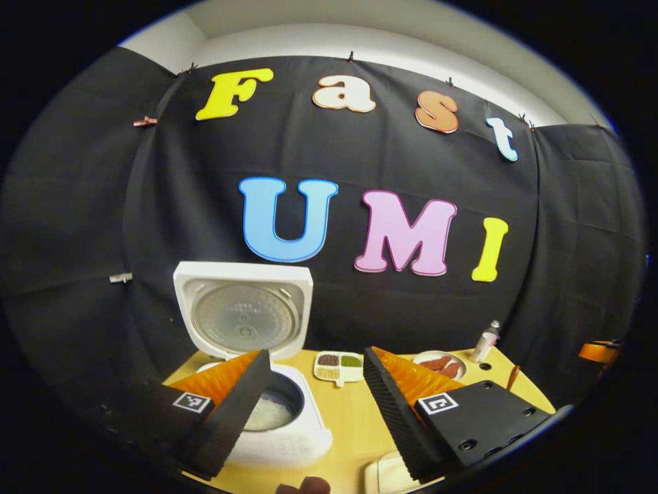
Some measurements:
Prompt: Compute the depth of pixel (171, 135) in camera coordinates. Reply in plain English.
Response: I'd say 0.598 metres.

Prompt: Is it the case that pixel (158, 372) is closer to the camera than pixel (363, 381)? Answer yes or no.
Response: no

Prompt: what depth is pixel (209, 171) at
Reply in plain English.
Response: Looks like 0.648 metres.

Prompt: Depth estimate for pixel (400, 101), please. Reply in plain English.
Response: Approximately 0.638 metres.

Prompt: distance camera pixel (266, 336)
Reply in plain English.
Response: 0.381 metres from the camera.

Prompt: What is the distance between the camera and pixel (158, 389)? Reply in plain English.
Response: I'd estimate 0.056 metres.

